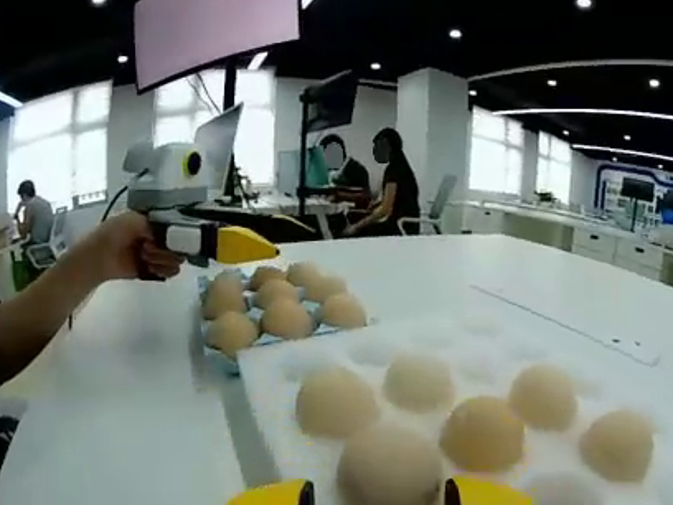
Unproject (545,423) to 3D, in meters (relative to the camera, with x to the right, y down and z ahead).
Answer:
(0.104, 0.082, 0.135)

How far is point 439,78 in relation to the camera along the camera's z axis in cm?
404.2

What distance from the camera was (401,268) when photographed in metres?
0.606

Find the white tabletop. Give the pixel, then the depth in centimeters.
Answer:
(109,456), 15.6 centimeters

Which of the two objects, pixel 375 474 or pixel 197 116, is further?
pixel 197 116

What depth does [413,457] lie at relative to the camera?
0.350 feet

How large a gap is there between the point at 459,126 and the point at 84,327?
4.777m

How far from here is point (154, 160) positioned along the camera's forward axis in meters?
0.290

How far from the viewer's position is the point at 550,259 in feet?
2.459

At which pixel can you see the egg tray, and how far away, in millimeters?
(228,353), 235 millimeters

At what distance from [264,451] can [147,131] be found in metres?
5.062

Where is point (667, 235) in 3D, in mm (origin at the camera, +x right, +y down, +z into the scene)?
(2386, -288, 1700)

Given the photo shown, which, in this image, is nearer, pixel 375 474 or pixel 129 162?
pixel 375 474

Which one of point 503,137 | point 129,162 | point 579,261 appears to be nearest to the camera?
point 129,162

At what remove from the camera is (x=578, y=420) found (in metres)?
0.136

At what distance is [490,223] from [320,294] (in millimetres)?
3205

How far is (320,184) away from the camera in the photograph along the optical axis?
6.621 ft

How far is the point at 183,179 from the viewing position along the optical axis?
0.309 m

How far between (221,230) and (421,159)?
4327 mm
